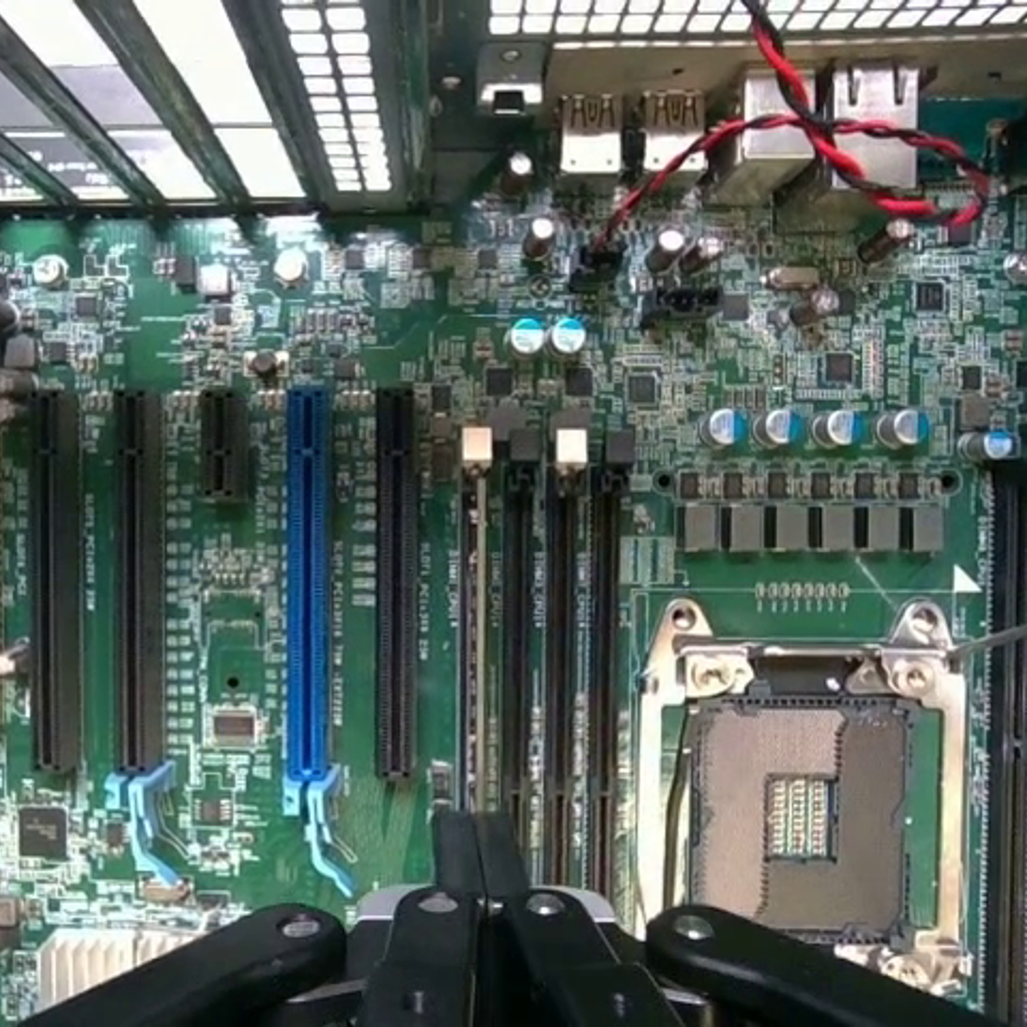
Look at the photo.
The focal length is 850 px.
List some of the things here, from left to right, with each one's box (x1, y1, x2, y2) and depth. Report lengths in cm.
black PCIe slot: [28, 392, 83, 772], 19.6 cm
black PCIe slot: [113, 392, 165, 772], 19.8 cm
black RAM slot: [199, 387, 250, 503], 19.3 cm
black RAM slot: [377, 387, 419, 781], 19.2 cm
blue and silver capacitor: [507, 317, 546, 359], 19.1 cm
black PCIe slot: [541, 475, 580, 884], 19.8 cm
blue and silver capacitor: [698, 409, 747, 449], 19.0 cm
blue and silver capacitor: [751, 409, 802, 447], 19.0 cm
blue and silver capacitor: [809, 409, 864, 449], 18.9 cm
blue and silver capacitor: [875, 409, 931, 449], 18.9 cm
blue and silver capacitor: [956, 430, 1018, 464], 18.7 cm

